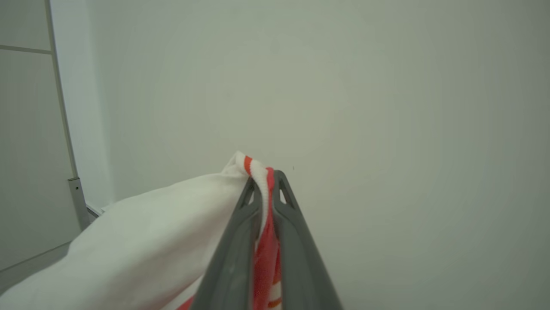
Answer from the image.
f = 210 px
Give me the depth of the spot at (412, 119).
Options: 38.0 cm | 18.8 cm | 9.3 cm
38.0 cm
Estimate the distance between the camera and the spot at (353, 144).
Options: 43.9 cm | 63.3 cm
43.9 cm
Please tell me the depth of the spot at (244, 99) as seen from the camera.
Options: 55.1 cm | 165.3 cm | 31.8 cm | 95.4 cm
55.1 cm
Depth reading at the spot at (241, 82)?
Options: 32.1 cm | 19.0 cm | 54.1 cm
54.1 cm
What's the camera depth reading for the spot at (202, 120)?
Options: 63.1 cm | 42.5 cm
63.1 cm
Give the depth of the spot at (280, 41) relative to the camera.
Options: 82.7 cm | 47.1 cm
47.1 cm
